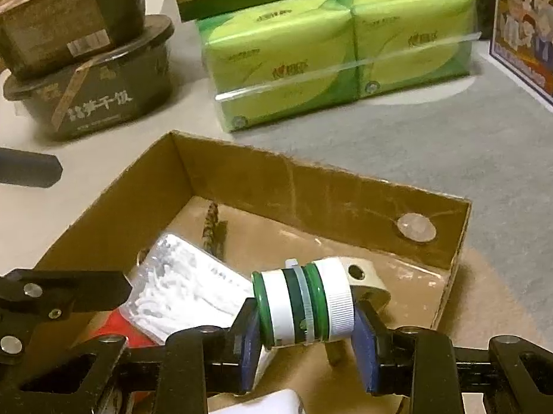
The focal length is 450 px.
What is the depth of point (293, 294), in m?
0.134
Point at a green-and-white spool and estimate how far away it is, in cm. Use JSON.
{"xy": [306, 303], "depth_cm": 13.3}
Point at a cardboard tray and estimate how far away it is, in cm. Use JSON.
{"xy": [283, 207], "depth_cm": 30.1}
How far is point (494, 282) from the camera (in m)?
0.261
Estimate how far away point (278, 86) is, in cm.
37.7
